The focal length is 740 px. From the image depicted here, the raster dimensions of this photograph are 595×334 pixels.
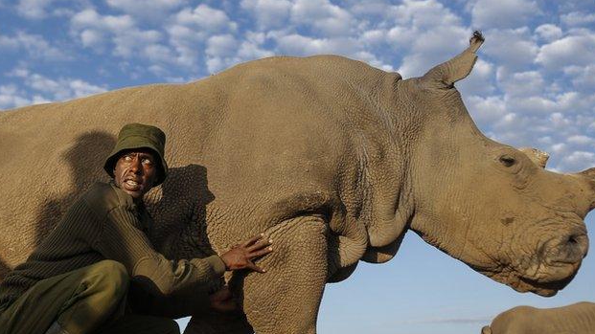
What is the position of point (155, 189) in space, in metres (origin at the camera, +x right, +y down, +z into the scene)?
(-0.89, 0.14, 4.61)

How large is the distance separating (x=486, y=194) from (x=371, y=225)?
0.93m

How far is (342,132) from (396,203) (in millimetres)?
686

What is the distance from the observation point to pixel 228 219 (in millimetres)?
4487

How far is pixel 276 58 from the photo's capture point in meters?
5.59

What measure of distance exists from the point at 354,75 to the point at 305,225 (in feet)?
5.16

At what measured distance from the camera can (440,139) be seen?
5567 mm

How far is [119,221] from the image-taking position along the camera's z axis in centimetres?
368

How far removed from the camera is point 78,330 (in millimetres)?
3453

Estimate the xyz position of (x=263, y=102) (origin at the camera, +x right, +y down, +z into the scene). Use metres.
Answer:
(-0.23, -0.42, 4.93)

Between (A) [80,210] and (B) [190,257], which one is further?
(B) [190,257]

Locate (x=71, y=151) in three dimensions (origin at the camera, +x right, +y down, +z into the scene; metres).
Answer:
(-1.57, -0.11, 5.06)

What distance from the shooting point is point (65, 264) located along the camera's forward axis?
3.78m

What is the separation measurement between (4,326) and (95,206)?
782 millimetres

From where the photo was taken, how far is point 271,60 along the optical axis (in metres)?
5.55

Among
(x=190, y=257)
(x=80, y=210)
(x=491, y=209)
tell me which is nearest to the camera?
(x=80, y=210)

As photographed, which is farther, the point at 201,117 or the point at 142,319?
the point at 201,117

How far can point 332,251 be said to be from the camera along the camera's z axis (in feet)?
15.8

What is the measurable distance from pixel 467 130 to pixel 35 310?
344 centimetres

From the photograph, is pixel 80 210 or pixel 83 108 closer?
pixel 80 210

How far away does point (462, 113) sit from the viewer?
576 cm

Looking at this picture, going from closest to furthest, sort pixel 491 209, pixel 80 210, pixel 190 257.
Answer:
pixel 80 210
pixel 190 257
pixel 491 209

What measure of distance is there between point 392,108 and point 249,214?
5.19 ft
